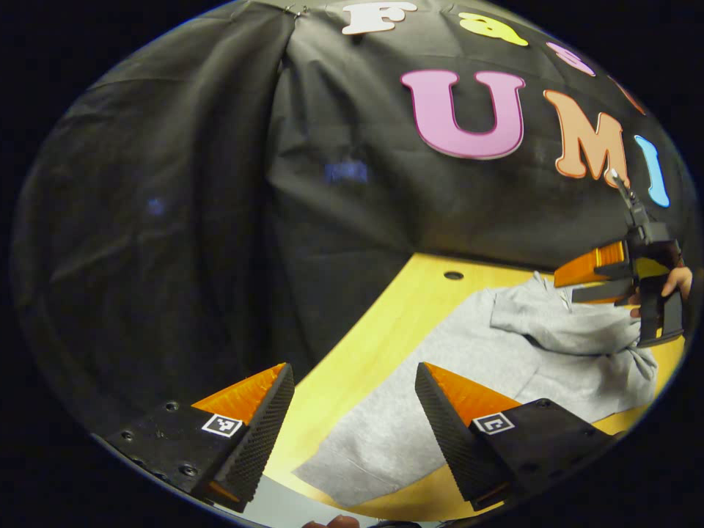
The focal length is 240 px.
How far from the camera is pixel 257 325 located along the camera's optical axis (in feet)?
1.969

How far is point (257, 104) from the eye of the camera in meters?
0.445

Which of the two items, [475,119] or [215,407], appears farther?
[475,119]

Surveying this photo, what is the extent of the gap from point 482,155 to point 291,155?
51.0 centimetres

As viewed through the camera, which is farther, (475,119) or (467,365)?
(475,119)

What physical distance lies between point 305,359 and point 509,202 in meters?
0.875

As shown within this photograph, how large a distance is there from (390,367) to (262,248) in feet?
1.587

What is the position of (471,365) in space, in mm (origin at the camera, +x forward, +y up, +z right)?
(279, -167, 174)

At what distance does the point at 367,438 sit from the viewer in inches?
7.34

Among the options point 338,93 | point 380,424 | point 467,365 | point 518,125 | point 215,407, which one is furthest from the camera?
point 338,93

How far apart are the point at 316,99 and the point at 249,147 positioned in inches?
10.00

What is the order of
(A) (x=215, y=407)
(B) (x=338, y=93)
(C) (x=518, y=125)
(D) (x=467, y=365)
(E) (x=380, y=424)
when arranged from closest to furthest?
(A) (x=215, y=407) → (E) (x=380, y=424) → (D) (x=467, y=365) → (C) (x=518, y=125) → (B) (x=338, y=93)

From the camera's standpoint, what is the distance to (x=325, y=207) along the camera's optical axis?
63.8cm

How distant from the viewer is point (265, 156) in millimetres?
555

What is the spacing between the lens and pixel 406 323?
16.09 inches

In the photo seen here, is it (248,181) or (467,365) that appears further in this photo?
(248,181)

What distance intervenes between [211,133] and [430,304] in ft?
2.051

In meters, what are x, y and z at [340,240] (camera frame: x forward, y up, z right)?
(0.676, 0.076, -0.033)

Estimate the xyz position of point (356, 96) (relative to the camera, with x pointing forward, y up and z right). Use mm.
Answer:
(492, 526, 10)

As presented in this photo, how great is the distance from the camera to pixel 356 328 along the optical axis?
0.409 metres

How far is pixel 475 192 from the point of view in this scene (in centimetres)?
52.4

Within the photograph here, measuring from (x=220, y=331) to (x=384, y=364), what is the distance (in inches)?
15.63

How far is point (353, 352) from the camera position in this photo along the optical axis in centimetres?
34.7
